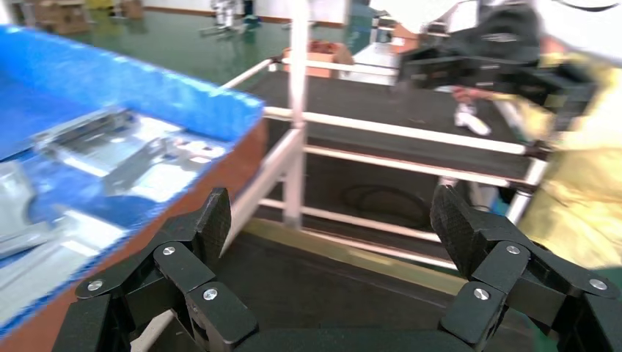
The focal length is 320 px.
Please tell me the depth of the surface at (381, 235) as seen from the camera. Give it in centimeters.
120.1 cm.
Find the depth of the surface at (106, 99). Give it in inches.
17.7 in.
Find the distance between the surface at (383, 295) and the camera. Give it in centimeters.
50.8 cm.
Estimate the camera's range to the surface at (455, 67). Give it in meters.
0.271 m.
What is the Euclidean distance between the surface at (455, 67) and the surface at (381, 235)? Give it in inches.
38.9 in.
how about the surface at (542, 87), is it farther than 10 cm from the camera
Yes.
